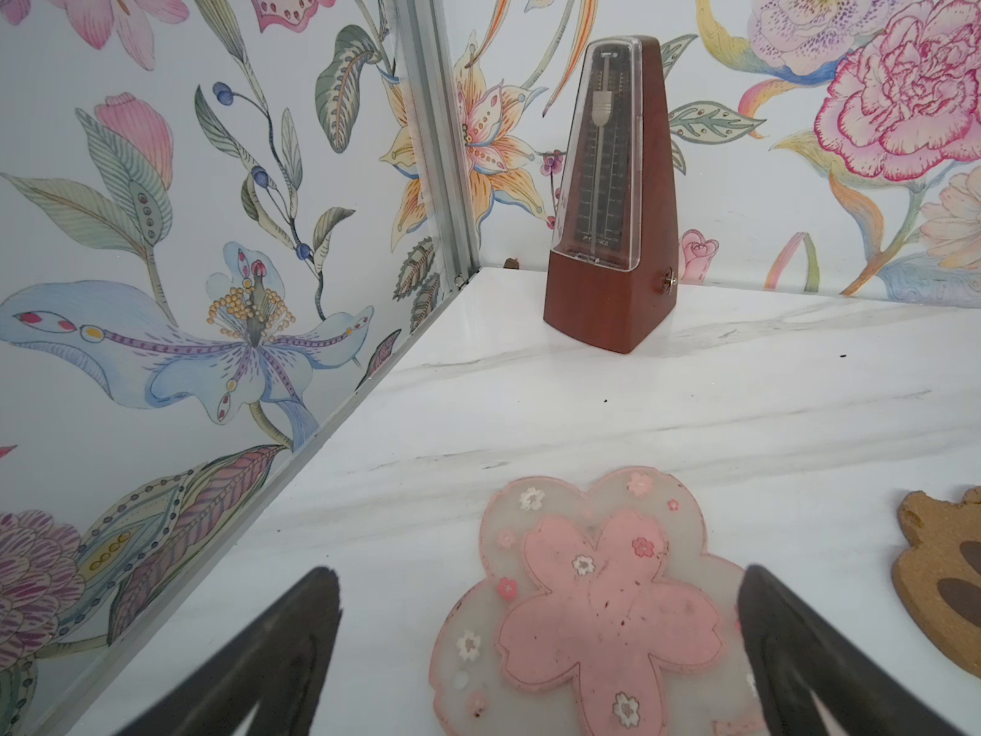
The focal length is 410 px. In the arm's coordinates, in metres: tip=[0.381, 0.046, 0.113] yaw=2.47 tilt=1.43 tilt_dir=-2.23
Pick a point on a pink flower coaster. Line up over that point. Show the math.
Pink flower coaster: pixel (591, 642)
Where the gripper would land: below the picture
Error right in the picture ≈ 0.018 m
Error up in the picture ≈ 0.034 m
Picture right, in the arm's axes = (cos(yaw), sin(yaw)) = (cos(2.47), sin(2.47)) = (-0.783, 0.622)
Picture up, in the arm's axes = (-sin(yaw), cos(yaw)) = (-0.622, -0.783)
Move = error right · picture right + error up · picture up = 0.018 · (-0.783, 0.622) + 0.034 · (-0.622, -0.783) = (-0.035, -0.015) m
Goal = tip + move = (0.381, 0.046) + (-0.035, -0.015) = (0.346, 0.031) m
Distance to move = √((-0.035)² + (-0.015)²) = 0.038 m
Lined up before the move (within 0.02 m)? 0.038 ≥ 0.02, so no
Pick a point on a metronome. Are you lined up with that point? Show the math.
Metronome: pixel (615, 236)
Where the gripper would land: below the picture
Error right in the picture ≈ 0.061 m
Error up in the picture ≈ 0.259 m
Picture right, in the arm's axes = (cos(yaw), sin(yaw)) = (cos(2.47), sin(2.47)) = (-0.783, 0.622)
Picture up, in the arm's axes = (-sin(yaw), cos(yaw)) = (-0.622, -0.783)
Move = error right · picture right + error up · picture up = 0.061 · (-0.783, 0.622) + 0.259 · (-0.622, -0.783) = (-0.209, -0.165) m
Goal = tip + move = (0.381, 0.046) + (-0.209, -0.165) = (0.172, -0.119) m
Distance to move = √((-0.209)² + (-0.165)²) = 0.266 m
Lined up (within 0.02 m)? 0.266 ≥ 0.02, so no
